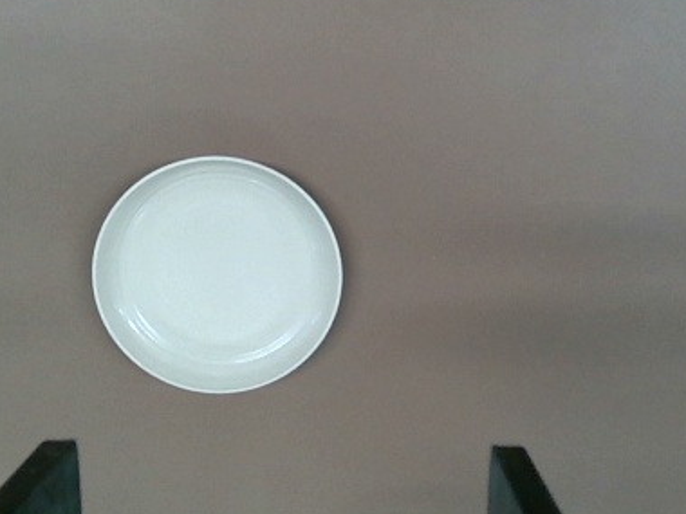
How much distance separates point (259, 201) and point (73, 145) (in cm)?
15.5

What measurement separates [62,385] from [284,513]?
0.228 metres

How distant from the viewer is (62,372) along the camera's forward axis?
60.3 centimetres

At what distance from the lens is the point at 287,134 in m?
0.555

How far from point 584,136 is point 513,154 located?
60 millimetres

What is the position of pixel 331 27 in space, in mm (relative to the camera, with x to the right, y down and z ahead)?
(-9, -179, 534)

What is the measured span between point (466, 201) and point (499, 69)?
0.109 meters

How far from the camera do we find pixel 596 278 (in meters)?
0.600

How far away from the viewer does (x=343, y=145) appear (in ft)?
1.836

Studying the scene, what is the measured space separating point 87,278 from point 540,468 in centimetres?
43.2

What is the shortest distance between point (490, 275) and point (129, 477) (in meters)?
0.365

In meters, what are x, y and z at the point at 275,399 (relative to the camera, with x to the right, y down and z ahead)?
(-0.059, 0.123, 0.618)

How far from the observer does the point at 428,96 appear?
552 millimetres

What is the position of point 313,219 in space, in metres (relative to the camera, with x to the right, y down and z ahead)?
(-0.024, -0.031, 0.556)

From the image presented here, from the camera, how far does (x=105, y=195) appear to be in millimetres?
563

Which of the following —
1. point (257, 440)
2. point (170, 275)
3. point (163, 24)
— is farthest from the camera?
point (257, 440)

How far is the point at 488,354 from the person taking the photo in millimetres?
614

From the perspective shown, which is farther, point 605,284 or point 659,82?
point 605,284

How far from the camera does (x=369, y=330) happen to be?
1.982ft

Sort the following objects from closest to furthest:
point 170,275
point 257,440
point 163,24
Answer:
point 163,24 → point 170,275 → point 257,440

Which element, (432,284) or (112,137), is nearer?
(112,137)

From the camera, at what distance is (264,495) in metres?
0.643
